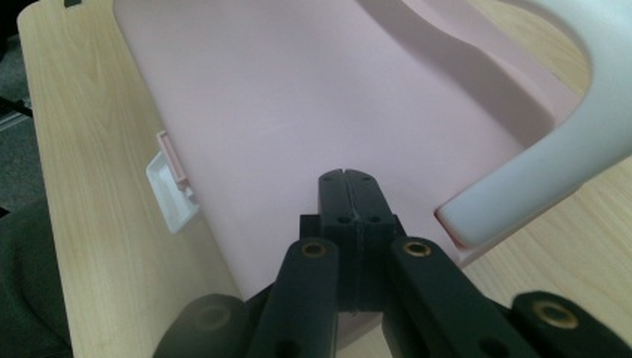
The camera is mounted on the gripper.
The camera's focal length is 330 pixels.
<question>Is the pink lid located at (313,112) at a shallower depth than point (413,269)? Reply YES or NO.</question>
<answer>NO</answer>
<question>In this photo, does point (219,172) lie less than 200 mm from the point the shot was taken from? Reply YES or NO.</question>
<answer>YES</answer>
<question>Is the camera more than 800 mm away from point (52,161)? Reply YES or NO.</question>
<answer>NO</answer>
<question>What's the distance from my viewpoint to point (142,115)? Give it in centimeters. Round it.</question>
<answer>33 cm</answer>
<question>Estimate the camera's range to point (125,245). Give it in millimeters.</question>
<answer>275 mm</answer>
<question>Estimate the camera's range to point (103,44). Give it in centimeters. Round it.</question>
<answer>37 cm</answer>
